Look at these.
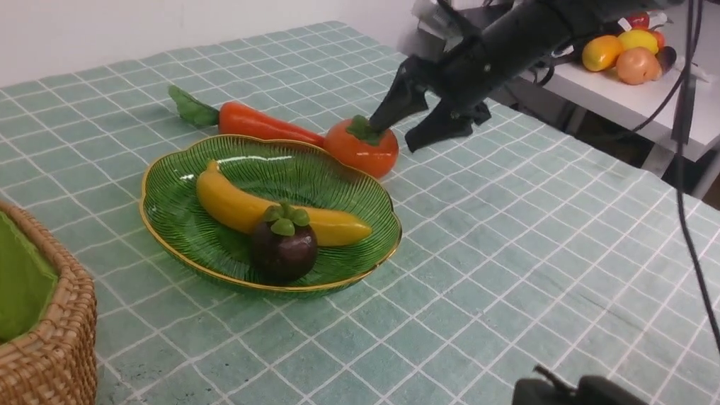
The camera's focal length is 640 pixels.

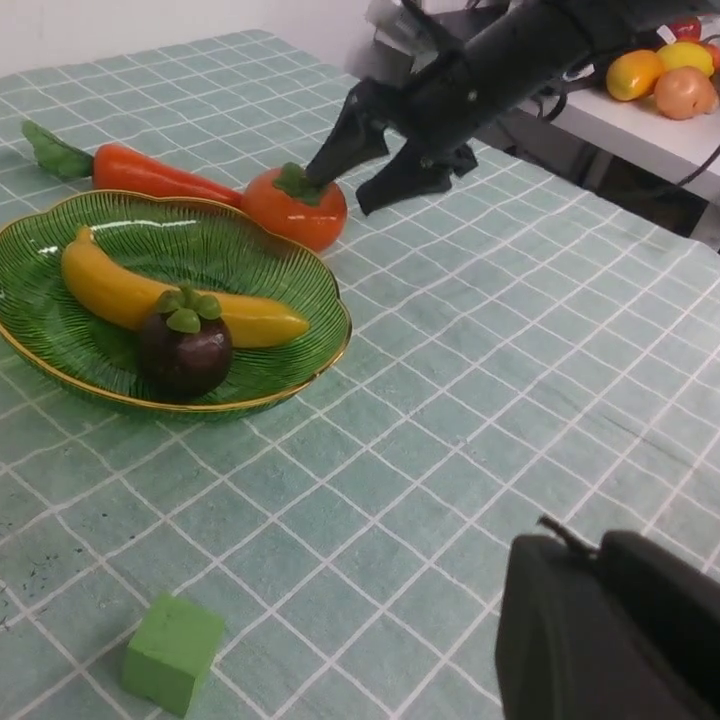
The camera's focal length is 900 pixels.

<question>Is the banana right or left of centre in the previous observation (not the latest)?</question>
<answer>left</answer>
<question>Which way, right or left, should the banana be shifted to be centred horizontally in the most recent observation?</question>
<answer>right</answer>
